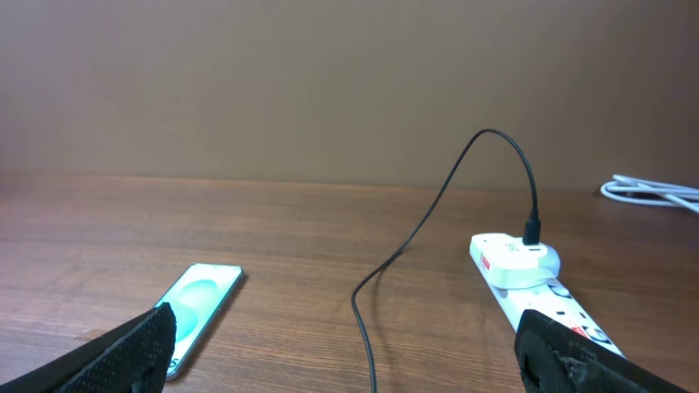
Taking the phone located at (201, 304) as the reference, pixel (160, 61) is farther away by 253 millimeters.
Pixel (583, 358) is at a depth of 69 millimeters.
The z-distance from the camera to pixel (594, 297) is 367 millimeters.
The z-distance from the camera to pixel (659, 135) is 543 millimeters.
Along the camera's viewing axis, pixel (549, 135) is 568 millimeters out.
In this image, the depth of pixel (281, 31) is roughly 560 millimeters.
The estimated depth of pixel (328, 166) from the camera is 652 millimeters.
